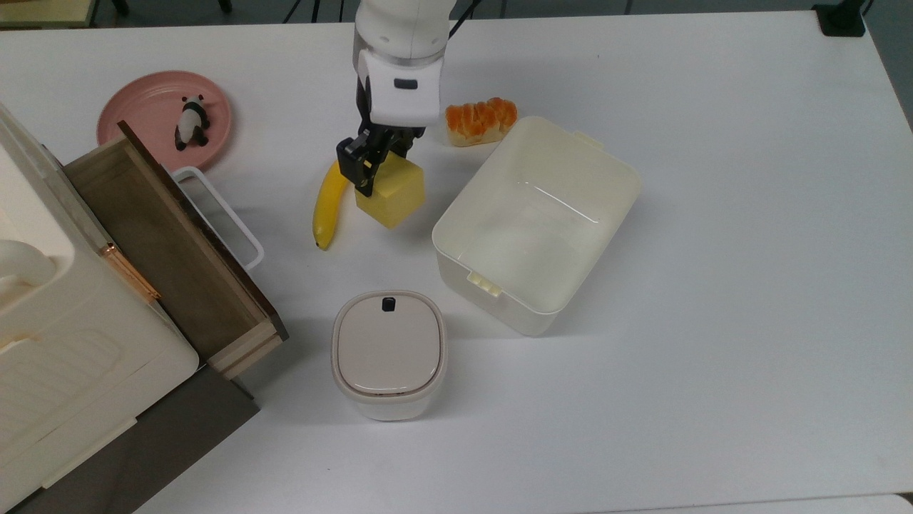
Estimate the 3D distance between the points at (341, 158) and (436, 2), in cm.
21.4
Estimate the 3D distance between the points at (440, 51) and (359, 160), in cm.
15.0
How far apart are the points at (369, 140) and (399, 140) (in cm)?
9.2
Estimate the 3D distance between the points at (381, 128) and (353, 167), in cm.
5.1
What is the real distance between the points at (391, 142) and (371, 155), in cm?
3.0
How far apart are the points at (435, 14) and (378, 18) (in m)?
0.05
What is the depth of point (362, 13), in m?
0.56
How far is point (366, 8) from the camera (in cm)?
55.7
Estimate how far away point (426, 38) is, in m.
0.56
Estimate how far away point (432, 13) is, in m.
0.54
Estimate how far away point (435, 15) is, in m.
0.54
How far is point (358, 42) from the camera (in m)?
0.59
